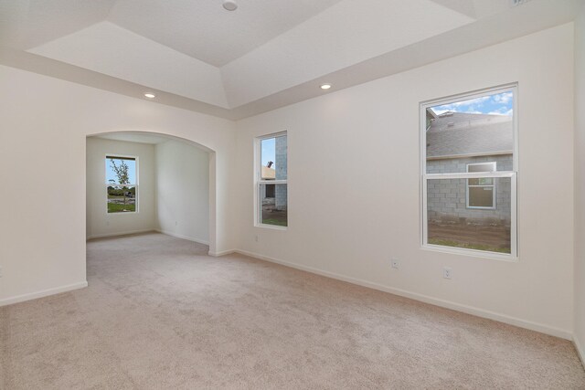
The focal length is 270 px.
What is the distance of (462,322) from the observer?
260 cm

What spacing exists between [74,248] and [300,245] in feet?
10.2

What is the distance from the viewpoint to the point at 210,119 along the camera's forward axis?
199 inches

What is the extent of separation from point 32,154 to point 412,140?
452cm

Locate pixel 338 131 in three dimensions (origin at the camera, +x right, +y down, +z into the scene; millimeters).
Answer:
(659, -901, 3828)

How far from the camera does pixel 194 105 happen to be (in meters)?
4.44

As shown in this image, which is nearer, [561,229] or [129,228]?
[561,229]

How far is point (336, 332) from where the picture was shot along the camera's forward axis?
8.02ft

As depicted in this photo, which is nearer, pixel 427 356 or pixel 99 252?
pixel 427 356

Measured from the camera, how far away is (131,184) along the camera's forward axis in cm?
802

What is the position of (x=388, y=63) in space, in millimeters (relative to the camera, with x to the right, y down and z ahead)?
(1083, -1479, 3012)

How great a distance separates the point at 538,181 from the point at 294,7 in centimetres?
284

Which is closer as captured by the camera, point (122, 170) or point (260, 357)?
point (260, 357)

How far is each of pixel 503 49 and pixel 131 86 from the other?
170 inches

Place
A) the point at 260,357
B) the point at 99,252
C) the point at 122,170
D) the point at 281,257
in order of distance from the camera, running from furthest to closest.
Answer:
the point at 122,170, the point at 99,252, the point at 281,257, the point at 260,357

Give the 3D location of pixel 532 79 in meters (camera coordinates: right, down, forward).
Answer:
(2.20, -1.06, 2.46)

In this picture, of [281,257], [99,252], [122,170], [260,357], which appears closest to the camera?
[260,357]

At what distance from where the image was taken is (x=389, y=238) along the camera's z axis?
3342mm

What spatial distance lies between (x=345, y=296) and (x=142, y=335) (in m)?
2.16

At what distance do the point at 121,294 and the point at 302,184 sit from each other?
2.84 metres

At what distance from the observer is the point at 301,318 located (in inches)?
107

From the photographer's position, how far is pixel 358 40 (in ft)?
9.30

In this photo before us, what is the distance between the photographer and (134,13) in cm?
274
